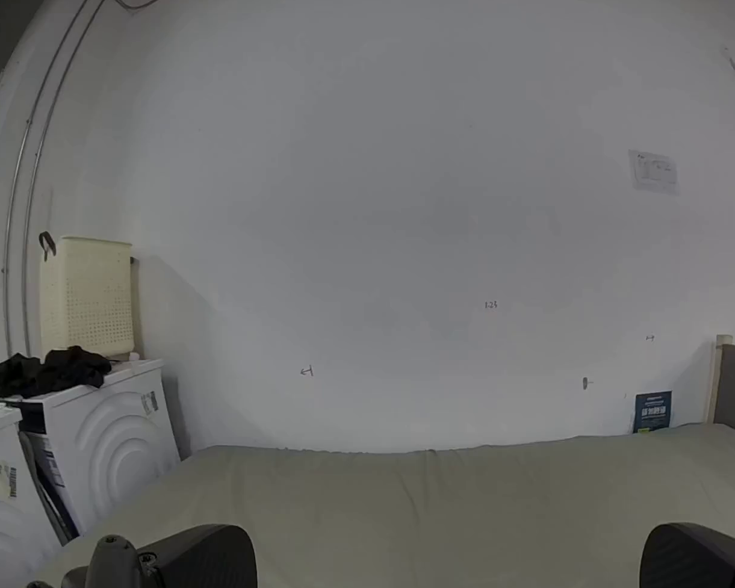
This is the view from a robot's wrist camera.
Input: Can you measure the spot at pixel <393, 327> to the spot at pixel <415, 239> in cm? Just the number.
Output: 29.5
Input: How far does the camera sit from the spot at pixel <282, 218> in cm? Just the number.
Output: 122.1
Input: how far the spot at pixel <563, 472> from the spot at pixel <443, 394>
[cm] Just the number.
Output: 47.0
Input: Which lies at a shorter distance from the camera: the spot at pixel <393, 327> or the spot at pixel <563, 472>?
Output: spot at pixel <563, 472>
